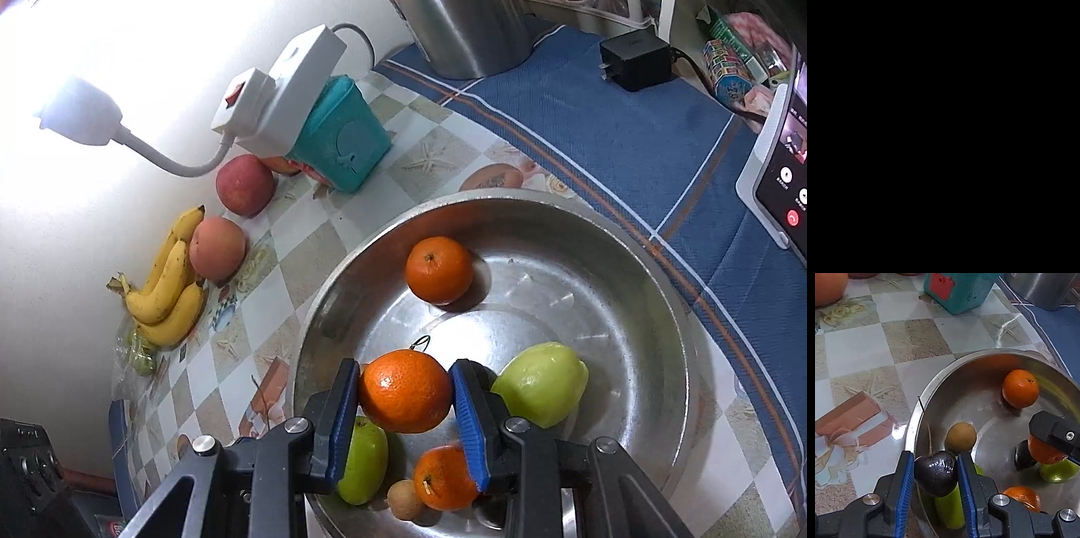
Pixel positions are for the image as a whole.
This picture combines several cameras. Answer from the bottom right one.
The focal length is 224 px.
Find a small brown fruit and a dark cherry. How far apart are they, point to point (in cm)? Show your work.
Small brown fruit: at (960, 437), depth ≈ 18.2 cm
Dark cherry: at (936, 477), depth ≈ 11.6 cm
Offset in the image plane ≈ 2.3 cm
Depth offset = 18.2 − 11.6 = 6.6 cm
Distance = √(offset in the image plane² + depth offset²) = √(2.3² + 6.6²) = 7.0 cm
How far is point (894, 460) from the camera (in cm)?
18.1
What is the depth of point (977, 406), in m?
0.222
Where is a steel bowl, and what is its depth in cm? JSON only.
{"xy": [926, 397], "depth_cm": 17.9}
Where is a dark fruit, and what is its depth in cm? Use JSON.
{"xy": [1023, 457], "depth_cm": 19.1}
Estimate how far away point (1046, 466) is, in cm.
18.0
